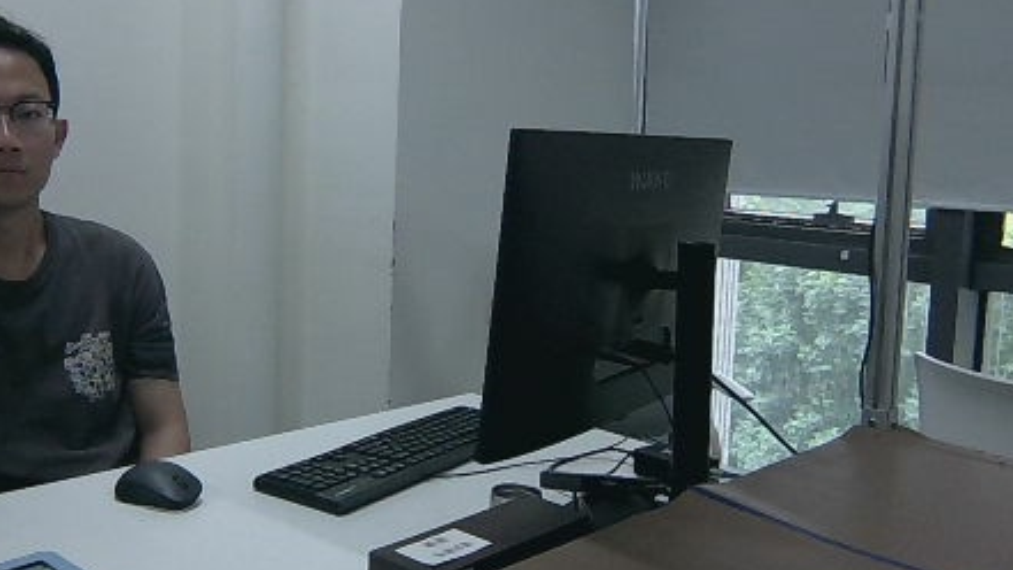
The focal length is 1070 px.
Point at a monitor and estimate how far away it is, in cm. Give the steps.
Pixel: (612, 217)
Opposite edges: (595, 425), (614, 134)
Size in pixels = √((614 - 595)² + (425 - 134)²) = 292 px
True size ≈ 31.7 cm
Depth = focal length · true size / size in pixels = 1070 · 31.7 / 292 = 116.2 cm
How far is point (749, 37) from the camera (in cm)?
282.1
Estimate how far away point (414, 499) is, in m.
1.28
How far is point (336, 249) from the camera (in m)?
2.55
